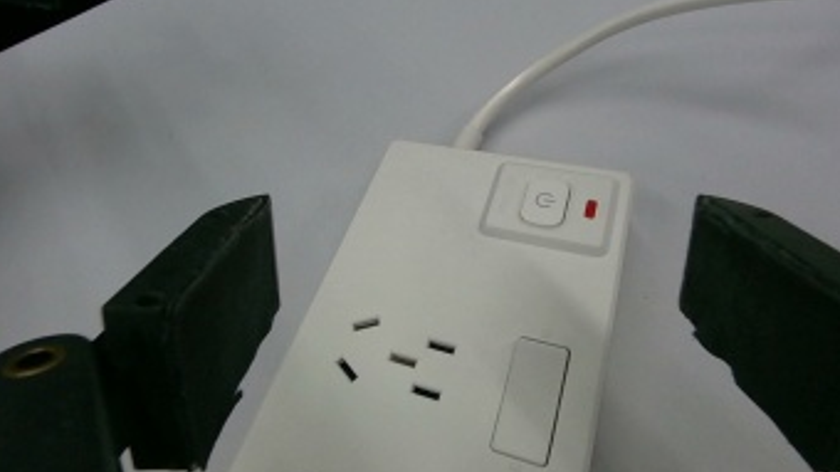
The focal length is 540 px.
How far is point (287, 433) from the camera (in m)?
0.139
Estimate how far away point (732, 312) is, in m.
0.085
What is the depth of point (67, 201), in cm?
24.3
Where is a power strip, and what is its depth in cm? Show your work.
Pixel: (438, 381)
Edges: (309, 310), (605, 355)
Apparent size = sqrt((605 - 309)**2 + (355 - 310)**2) = 299 px
Actual size ~ 8.4 cm
Depth = focal length * actual size / apparent size = 540 * 8.4 / 299 = 15.2 cm
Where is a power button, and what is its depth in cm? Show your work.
Pixel: (542, 211)
Edges: (522, 203), (567, 203)
Apparent size = 567 - 522 = 45 px
Actual size ~ 1.3 cm
Depth = focal length * actual size / apparent size = 540 * 1.3 / 45 = 15.6 cm
